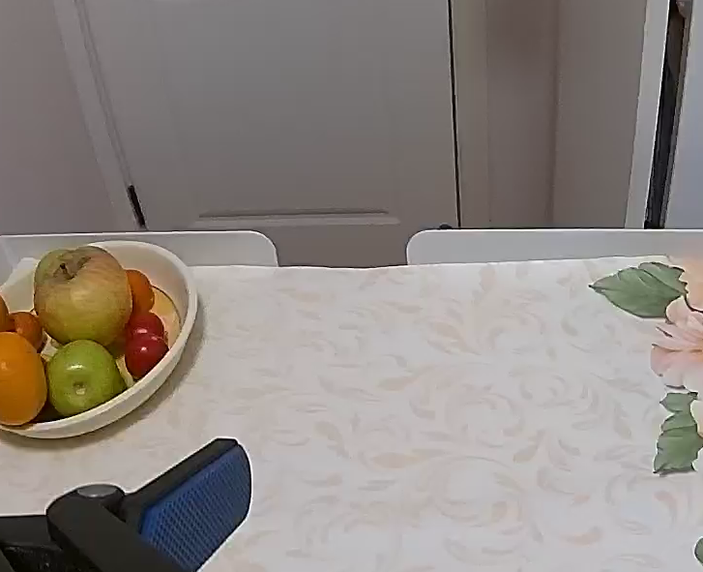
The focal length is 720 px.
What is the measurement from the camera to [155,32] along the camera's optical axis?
139.1 centimetres

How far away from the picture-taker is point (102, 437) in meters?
0.466

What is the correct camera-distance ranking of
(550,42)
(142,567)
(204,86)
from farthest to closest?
(204,86)
(550,42)
(142,567)

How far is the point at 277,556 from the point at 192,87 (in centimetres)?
125.4

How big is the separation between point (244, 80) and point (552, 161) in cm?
66.1

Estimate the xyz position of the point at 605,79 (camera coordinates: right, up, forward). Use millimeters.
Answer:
(253, 211, 679)

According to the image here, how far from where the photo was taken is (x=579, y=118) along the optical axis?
3.028ft

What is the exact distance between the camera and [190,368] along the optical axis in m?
0.509

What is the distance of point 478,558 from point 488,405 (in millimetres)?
111

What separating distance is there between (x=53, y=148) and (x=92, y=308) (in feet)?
3.639

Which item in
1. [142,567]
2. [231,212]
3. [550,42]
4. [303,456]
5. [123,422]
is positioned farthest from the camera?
[231,212]

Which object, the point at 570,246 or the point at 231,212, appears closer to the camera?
the point at 570,246

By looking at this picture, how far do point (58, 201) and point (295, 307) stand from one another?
1.105 meters

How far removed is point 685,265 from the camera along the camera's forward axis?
503mm

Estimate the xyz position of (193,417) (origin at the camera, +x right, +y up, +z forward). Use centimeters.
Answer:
(-10.7, -8.7, 47.1)

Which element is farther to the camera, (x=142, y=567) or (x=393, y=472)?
(x=393, y=472)

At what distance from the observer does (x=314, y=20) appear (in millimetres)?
1329

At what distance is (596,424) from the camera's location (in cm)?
42.0

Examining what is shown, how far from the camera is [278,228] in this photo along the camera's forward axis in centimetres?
167.0

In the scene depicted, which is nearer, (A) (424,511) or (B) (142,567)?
(B) (142,567)

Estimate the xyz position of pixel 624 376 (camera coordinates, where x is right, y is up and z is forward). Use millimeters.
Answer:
(177, -60, 446)

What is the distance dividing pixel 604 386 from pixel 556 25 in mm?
1003

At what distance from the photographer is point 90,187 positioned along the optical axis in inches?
62.36
